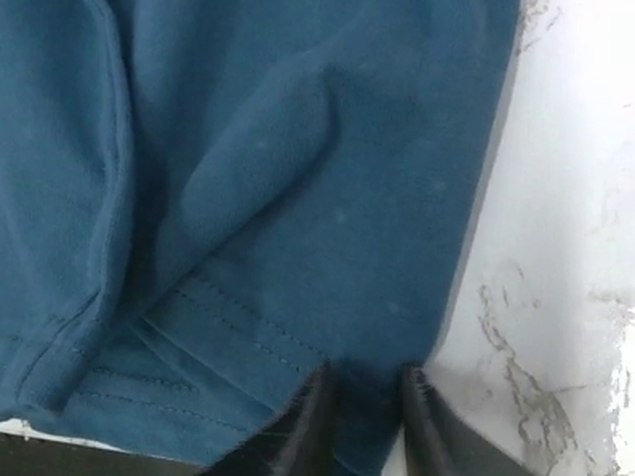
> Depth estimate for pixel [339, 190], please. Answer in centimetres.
Its depth is about 15.2 centimetres.
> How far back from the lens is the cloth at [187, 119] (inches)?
Somewhere near 6.3 inches.
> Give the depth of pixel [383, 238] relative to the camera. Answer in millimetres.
Roughly 150 millimetres.
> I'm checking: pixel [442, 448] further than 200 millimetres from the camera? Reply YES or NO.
NO
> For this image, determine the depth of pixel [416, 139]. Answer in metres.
Approximately 0.149 metres.
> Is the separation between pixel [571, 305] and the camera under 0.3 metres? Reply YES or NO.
YES
